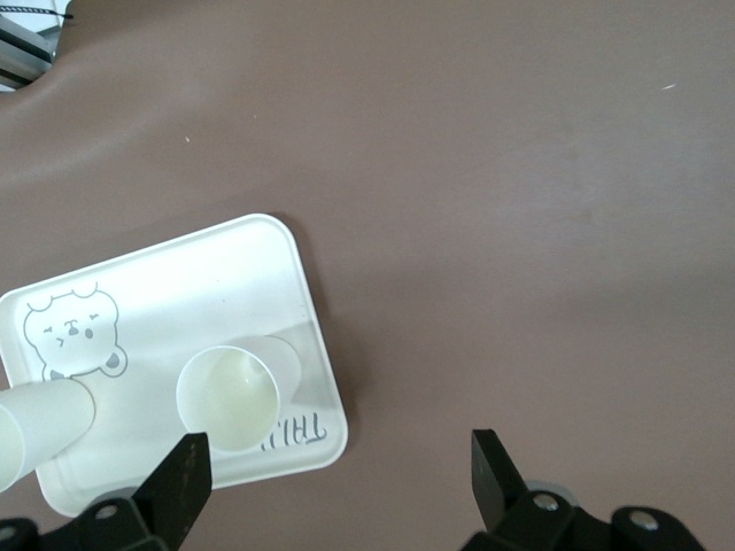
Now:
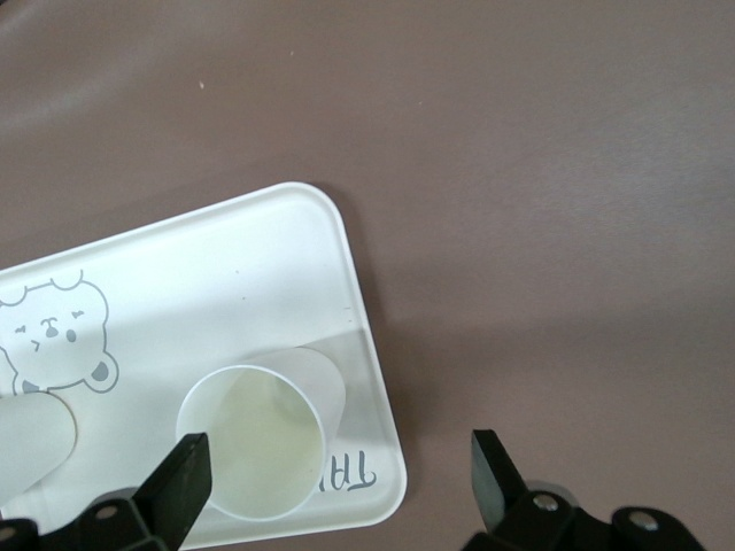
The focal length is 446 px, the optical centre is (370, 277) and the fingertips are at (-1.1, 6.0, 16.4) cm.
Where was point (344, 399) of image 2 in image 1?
[299, 373]
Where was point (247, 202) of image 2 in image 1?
[223, 229]
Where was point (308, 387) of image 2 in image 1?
[272, 365]
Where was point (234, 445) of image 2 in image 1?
[217, 407]
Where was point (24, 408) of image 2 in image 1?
[51, 392]
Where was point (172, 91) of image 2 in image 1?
[165, 144]
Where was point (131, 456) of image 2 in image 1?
[139, 425]
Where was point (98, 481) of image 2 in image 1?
[113, 446]
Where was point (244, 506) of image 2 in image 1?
[224, 445]
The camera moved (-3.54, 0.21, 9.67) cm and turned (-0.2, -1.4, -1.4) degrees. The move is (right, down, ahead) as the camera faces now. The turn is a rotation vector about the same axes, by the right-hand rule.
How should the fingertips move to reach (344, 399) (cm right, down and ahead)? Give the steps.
In image 1: (299, 373)
Lens distortion: small
Corrected for the turn = (299, 373) rotated by (0.2, 1.4, 1.4) degrees = (308, 369)
Parallax in x = 308 − 344 = -36 px
Pixels from centre = 308 − 370 = -62 px
Depth = (focal length × move right − pixels from centre × move ahead) ÷ parallax = (446 × (-3.54) − (-62) × 9.67) ÷ (-36) = (-1578.84 − (-599.54)) ÷ (-36) = -979.3 ÷ (-36) = 27.2 cm
Right of the camera = (x − centre x) × depth ÷ focal length = (344 − 370) × 27.2 ÷ 446 = -1.6 cm
Down from the camera = (y − centre y) × depth ÷ focal length = (399 − 277) × 27.2 ÷ 446 = 7.4 cm
Offset = (right, down, depth) − fingertips = (-1.6, 7.4, 27.2) − (-1.1, 6.0, 16.4) = (-0.5, 1.4, 10.8) cm
Would the fingertips close on that exact spot? no
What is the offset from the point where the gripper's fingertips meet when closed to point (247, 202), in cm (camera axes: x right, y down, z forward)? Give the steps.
In image 1: (223, 229)
Lens distortion: small
Corrected for the turn = (223, 229) rotated by (0.2, 1.4, 1.4) degrees = (236, 224)
Parallax in y = 224 − 202 = 22 px
Pixels from centre = 224 − 277 = -53 px
Depth = (focal length × move down − pixels from centre × move ahead) ÷ parallax = (446 × 0.21 − (-53) × 9.67) ÷ 22 = (93.66 − (-512.51)) ÷ 22 = 606.17 ÷ 22 = 27.6 cm
Right of the camera = (x − centre x) × depth ÷ focal length = (247 − 370) × 27.6 ÷ 446 = -7.6 cm
Down from the camera = (y − centre y) × depth ÷ focal length = (202 − 277) × 27.6 ÷ 446 = -4.6 cm
Offset = (right, down, depth) − fingertips = (-7.6, -4.6, 27.6) − (-1.1, 6.0, 16.4) = (-6.5, -10.6, 11.2) cm
Would the fingertips close on that exact spot? no
